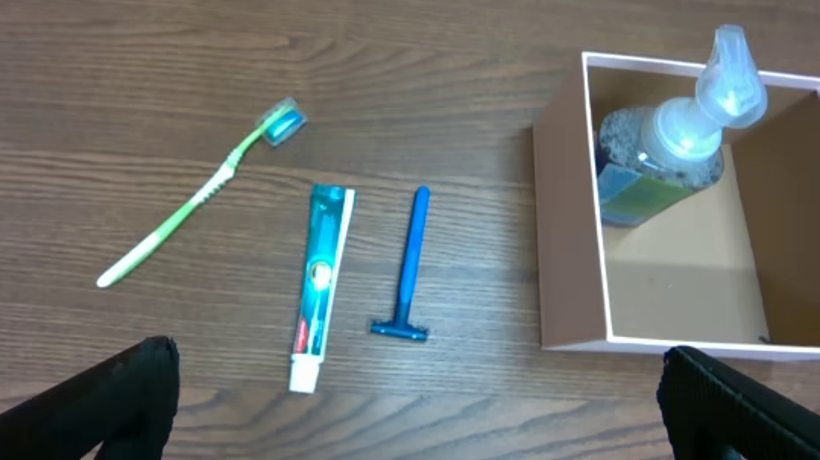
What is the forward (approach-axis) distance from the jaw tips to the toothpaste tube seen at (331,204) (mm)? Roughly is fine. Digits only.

254

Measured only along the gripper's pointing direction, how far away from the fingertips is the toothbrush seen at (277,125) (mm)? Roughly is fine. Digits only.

294

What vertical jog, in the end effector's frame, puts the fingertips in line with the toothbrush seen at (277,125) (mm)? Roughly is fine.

52 down

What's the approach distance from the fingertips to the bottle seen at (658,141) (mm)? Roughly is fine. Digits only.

205

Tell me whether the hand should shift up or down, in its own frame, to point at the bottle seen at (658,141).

down

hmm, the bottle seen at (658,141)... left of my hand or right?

right

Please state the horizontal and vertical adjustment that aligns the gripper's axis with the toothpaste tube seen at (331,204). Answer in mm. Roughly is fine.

67 to the left, 100 down

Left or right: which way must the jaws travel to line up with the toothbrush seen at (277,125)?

left

